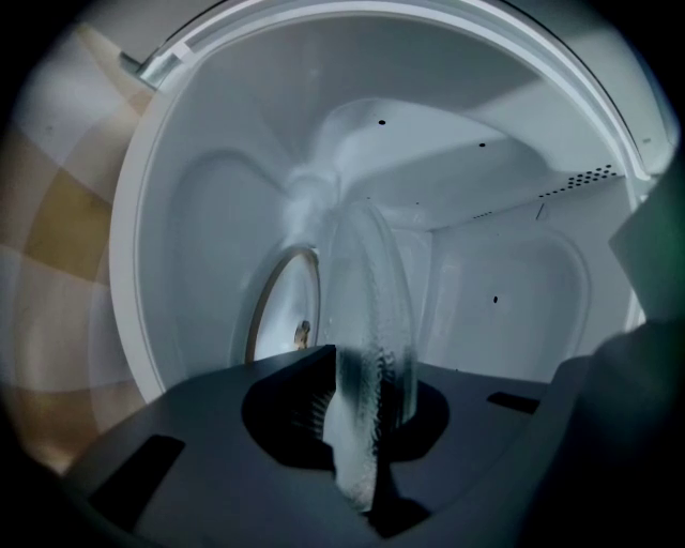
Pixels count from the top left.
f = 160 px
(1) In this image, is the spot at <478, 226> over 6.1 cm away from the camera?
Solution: yes
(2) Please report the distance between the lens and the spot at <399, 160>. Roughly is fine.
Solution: Approximately 11 cm.
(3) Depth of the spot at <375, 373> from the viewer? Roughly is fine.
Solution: The camera is 7 cm from the spot at <375, 373>.
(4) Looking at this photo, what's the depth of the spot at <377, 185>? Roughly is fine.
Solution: About 16 cm.
